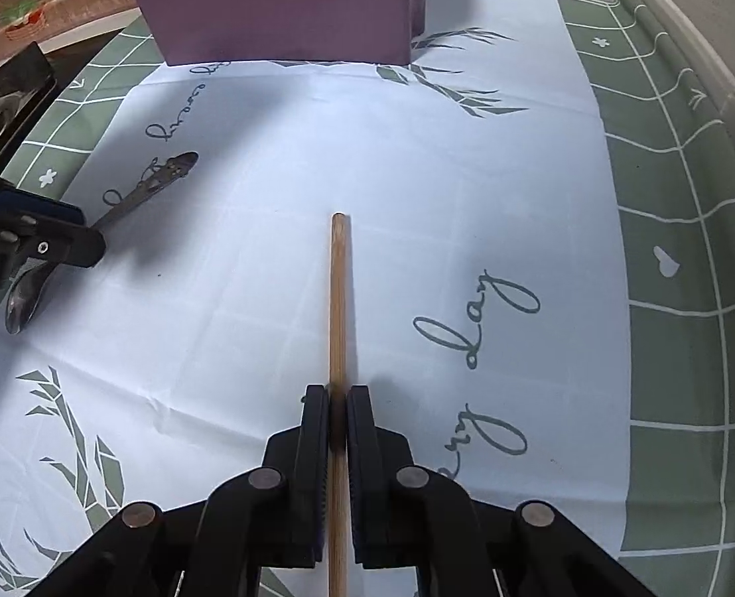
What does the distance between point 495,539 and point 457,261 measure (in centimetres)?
10.5

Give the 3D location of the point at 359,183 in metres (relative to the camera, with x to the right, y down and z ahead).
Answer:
(-0.003, -0.049, 0.170)

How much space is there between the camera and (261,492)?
0.071m

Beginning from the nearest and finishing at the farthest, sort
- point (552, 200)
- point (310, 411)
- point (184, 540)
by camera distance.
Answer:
point (184, 540)
point (310, 411)
point (552, 200)

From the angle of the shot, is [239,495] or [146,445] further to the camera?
[146,445]

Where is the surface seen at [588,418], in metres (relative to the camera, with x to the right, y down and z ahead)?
(0.076, 0.041, 0.121)

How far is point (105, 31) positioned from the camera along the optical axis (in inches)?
12.10

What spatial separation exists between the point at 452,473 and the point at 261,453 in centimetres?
6.1

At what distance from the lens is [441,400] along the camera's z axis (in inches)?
5.07

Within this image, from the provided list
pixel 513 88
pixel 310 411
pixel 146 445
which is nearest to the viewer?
pixel 310 411

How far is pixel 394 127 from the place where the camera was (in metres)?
0.185

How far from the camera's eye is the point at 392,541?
0.066 metres

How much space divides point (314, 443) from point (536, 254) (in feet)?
0.367

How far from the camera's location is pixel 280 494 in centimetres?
7.3

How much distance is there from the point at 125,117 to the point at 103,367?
173 mm

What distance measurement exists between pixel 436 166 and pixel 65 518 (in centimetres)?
21.8

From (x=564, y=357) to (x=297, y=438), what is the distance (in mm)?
96

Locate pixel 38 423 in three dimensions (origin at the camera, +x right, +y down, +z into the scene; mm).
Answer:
(-142, 56, 129)

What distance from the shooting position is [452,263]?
5.95 inches

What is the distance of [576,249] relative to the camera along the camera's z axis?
0.495 feet

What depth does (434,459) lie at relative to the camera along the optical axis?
12.0cm

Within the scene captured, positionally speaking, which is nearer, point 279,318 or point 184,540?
point 184,540
